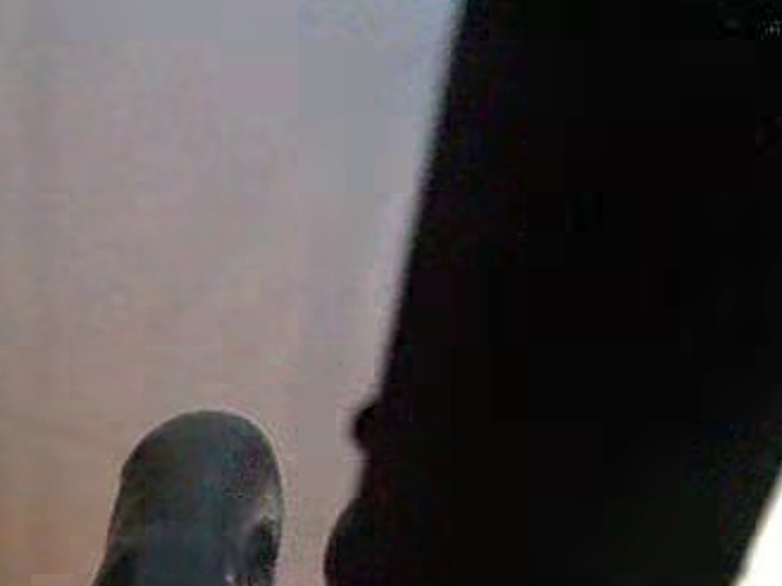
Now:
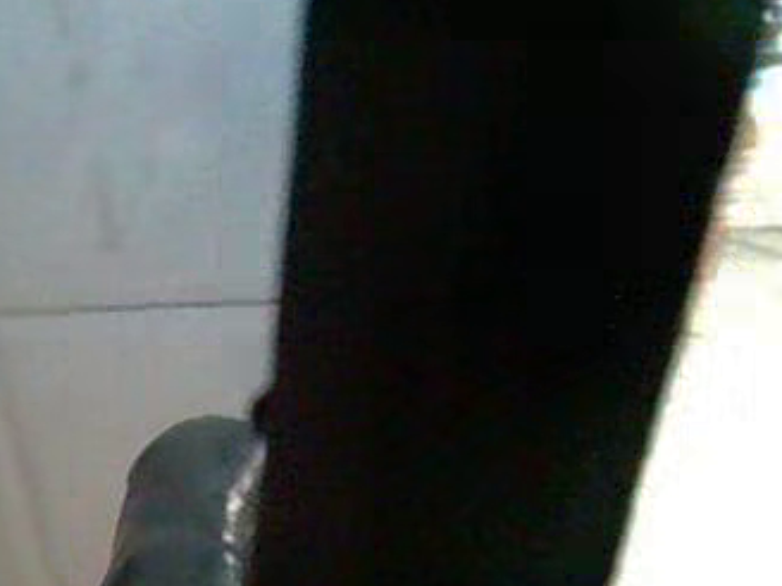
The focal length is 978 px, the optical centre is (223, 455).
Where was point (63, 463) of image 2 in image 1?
[56, 75]
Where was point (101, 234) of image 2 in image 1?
out of view
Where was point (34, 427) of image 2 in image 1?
[33, 16]
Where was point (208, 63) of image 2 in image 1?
out of view
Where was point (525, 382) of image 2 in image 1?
on the gripper
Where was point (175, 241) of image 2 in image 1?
out of view
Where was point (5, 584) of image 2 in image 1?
out of view
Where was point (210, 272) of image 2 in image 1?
out of view
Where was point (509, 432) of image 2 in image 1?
on the gripper
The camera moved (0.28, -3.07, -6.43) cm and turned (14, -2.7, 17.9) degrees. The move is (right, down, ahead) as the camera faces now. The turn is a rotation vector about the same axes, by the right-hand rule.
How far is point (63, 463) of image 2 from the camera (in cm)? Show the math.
In image 1: (56, 75)
Lens distortion: small
With the camera's turn undone = (56, 75) rotated by (-14, 2.7, -17.9) degrees = (44, 386)
Disparity in y = 386 - 463 = -77 px
Pixels from centre = 386 - 455 = -69 px
Depth = (focal length × move down - pixels from centre × move ahead) / disparity = (978 × (-3.07) - (-69) × (-6.43)) / (-77) = (-3002.46 - 443.67) / (-77) = -3446.13 / (-77) = 44.8 cm
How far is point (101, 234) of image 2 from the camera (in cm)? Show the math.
In image 1: out of view, so can't triangulate
Depth ≈ 38.5 cm
